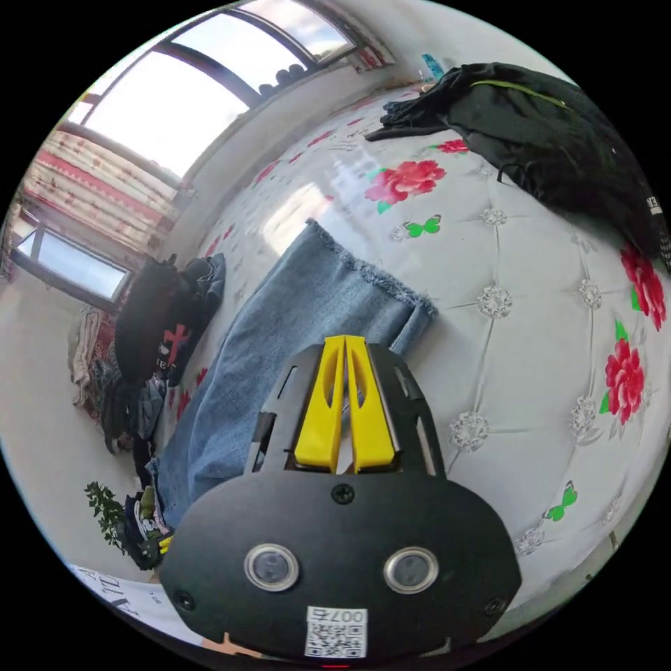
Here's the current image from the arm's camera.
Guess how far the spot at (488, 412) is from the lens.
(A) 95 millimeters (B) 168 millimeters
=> B
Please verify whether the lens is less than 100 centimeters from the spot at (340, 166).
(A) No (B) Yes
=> B
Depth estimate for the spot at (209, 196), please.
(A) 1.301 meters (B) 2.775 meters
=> A
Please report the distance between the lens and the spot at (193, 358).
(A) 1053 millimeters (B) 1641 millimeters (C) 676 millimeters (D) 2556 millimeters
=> C
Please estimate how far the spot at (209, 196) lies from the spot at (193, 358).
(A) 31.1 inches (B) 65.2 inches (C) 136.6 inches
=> B
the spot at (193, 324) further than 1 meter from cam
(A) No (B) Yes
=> A
